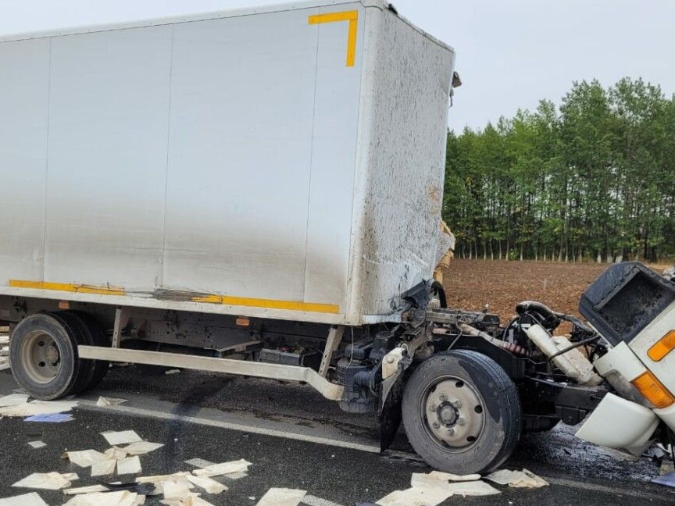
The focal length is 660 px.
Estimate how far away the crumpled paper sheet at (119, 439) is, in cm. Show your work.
Opposite edges: (100, 433), (143, 441)
Real size ≈ 38.3 cm
Size in the image = √((143 - 100)² + (441 - 433)²) = 44 px
Distance = focal length × real size / size in the image = 660 × 38.3 / 44 = 574.5 cm
